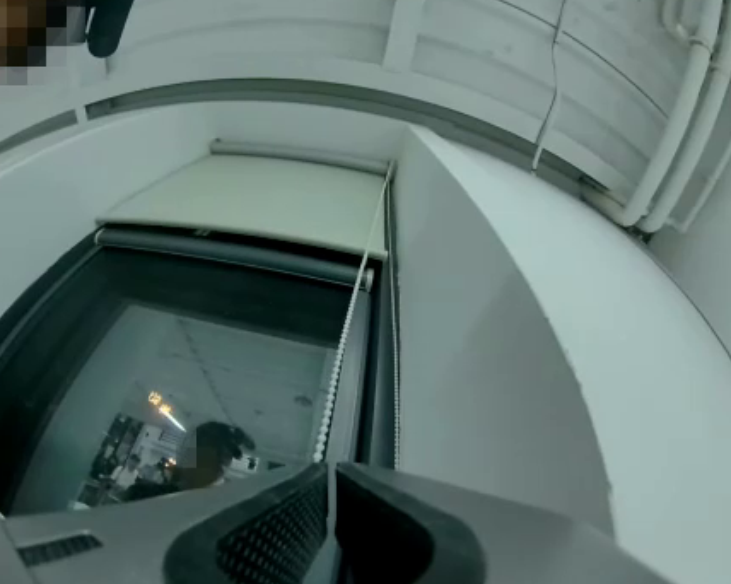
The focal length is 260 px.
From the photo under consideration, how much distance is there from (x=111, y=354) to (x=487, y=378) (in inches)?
19.63

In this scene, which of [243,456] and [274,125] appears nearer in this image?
[243,456]

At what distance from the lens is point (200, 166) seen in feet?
2.626

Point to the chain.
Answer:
(330, 402)

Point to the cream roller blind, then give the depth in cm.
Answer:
[258,205], 62.7 cm

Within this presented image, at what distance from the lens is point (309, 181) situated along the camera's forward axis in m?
0.805

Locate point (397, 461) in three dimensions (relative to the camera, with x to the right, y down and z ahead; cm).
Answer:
(4.0, 18.5, 25.0)

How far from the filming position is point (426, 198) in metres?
0.433

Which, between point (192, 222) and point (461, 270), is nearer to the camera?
point (461, 270)

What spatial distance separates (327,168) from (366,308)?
2.282 ft

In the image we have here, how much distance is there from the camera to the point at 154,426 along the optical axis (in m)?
0.225

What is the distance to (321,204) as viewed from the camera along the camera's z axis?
693 millimetres

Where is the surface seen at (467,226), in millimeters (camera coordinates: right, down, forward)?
(101, -66, 254)

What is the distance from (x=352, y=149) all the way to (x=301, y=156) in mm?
199

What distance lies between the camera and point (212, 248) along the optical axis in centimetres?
48.7

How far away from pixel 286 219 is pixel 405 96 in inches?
31.59

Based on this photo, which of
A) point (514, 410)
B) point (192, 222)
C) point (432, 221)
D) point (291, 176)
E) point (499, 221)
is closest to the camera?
point (514, 410)

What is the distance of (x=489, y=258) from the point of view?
0.658ft

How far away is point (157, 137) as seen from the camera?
2.017 ft
